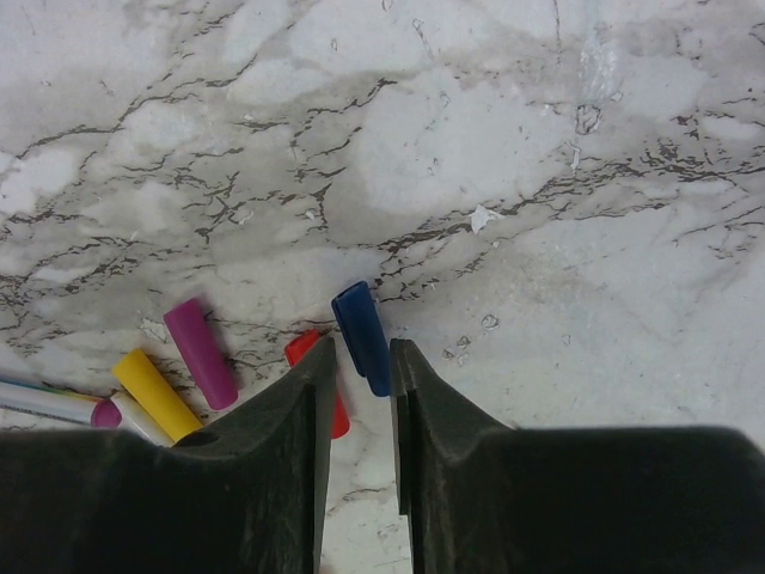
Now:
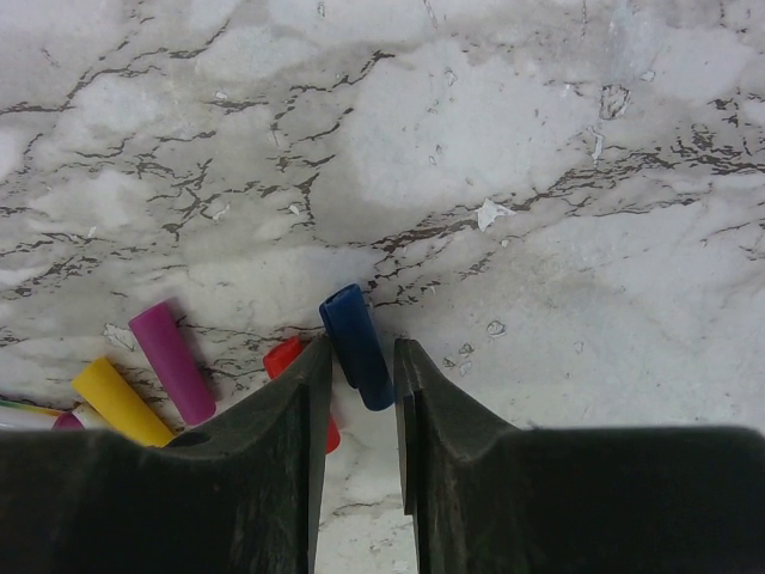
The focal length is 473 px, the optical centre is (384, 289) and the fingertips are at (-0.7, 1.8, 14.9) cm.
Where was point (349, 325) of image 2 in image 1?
[358, 319]
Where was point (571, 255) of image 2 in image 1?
[556, 254]
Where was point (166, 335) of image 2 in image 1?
[195, 328]
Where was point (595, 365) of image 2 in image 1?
[582, 356]
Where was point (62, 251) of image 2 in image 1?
[108, 253]
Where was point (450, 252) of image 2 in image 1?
[447, 253]
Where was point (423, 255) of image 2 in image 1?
[424, 255]
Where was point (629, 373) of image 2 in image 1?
[614, 364]
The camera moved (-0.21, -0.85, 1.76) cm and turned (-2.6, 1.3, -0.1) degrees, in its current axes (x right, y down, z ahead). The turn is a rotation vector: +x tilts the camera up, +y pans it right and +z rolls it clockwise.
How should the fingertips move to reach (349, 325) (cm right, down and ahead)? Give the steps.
Match in image 1: (358, 319)
Lens distortion: small
Corrected for the turn = (358, 319) rotated by (2.6, -1.3, 0.1) degrees = (347, 297)
Shift in y = 297 - 325 = -28 px
Pixels from centre = 297 - 289 = 8 px
Depth = (focal length · move down - pixels from centre · move ahead) / shift = (473 · (-0.85) - 8 · 1.76) / (-28) = (-402.05 - 14.08) / (-28) = -416.13 / (-28) = 14.9 cm
Right of the camera = (x - centre x) · depth / focal length = (349 - 384) · 14.9 / 473 = -1.1 cm
Down from the camera = (y - centre y) · depth / focal length = (325 - 289) · 14.9 / 473 = 1.1 cm
Offset = (right, down, depth) - fingertips = (-1.1, 1.1, 14.9) - (-0.7, 1.8, 14.9) = (-0.4, -0.7, 0.0) cm
Is that point where the fingertips would close? maybe
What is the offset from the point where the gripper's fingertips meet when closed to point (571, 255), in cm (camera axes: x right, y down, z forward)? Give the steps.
Match in image 1: (556, 254)
Lens distortion: small
Corrected for the turn = (556, 254) rotated by (2.6, -1.3, 0.1) degrees = (545, 233)
Shift in x = 545 - 571 = -26 px
Pixels from centre = 545 - 384 = 161 px
Depth = (focal length · move right - pixels from centre · move ahead) / shift = (473 · (-0.21) - 161 · 1.76) / (-26) = (-99.33 - 283.36) / (-26) = -382.69 / (-26) = 14.7 cm
Right of the camera = (x - centre x) · depth / focal length = (571 - 384) · 14.7 / 473 = 5.8 cm
Down from the camera = (y - centre y) · depth / focal length = (255 - 289) · 14.7 / 473 = -1.1 cm
Offset = (right, down, depth) - fingertips = (5.8, -1.1, 14.7) - (-0.7, 1.8, 14.9) = (6.5, -2.9, -0.2) cm
Is that point where the fingertips would close? no
